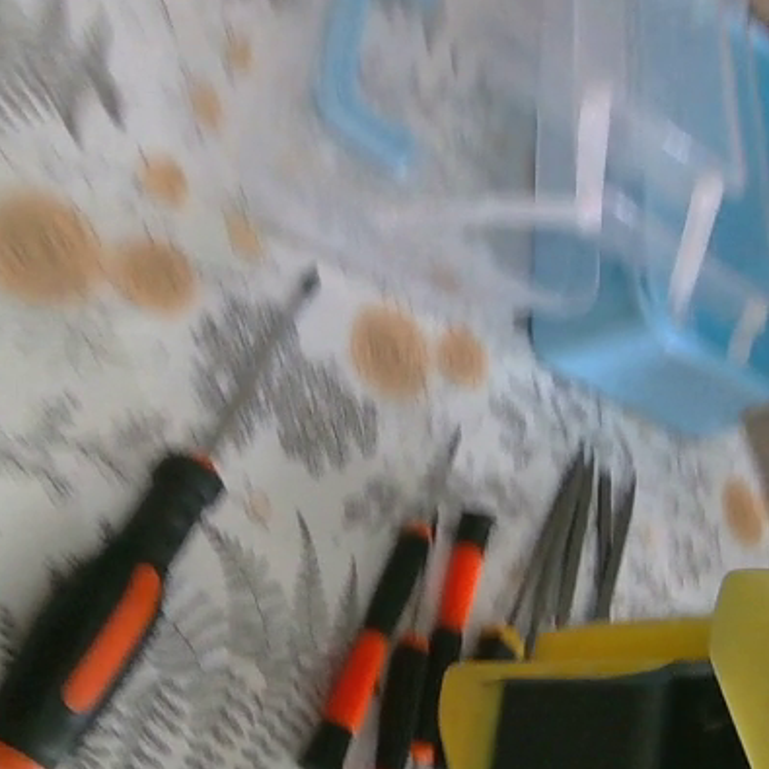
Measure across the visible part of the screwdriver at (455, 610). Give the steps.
True size ≈ 9.5 cm
Edge pixels: (425, 763), (475, 511)
Size in the image = √((475 - 425)² + (763 - 511)²) = 257 px
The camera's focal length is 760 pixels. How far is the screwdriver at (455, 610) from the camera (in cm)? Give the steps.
Depth = focal length · true size / size in the image = 760 · 9.5 / 257 = 28.1 cm
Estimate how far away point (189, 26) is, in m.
0.317
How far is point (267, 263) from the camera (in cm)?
30.3
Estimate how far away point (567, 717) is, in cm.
15.9
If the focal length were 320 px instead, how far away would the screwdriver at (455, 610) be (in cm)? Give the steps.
Depth = focal length · true size / size in the image = 320 · 9.5 / 257 = 11.8 cm
